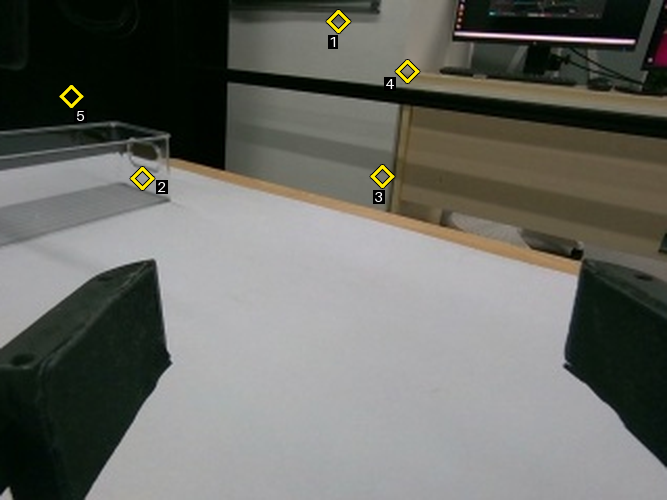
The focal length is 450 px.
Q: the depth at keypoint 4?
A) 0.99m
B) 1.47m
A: B
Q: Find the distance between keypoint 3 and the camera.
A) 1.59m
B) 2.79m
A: A
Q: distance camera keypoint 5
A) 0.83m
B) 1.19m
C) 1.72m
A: B
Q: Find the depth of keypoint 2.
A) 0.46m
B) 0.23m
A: A
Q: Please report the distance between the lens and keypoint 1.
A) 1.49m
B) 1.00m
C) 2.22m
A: A
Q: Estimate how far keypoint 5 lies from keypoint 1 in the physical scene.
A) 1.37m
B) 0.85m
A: B
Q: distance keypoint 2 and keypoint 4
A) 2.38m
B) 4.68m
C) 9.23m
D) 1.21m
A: D
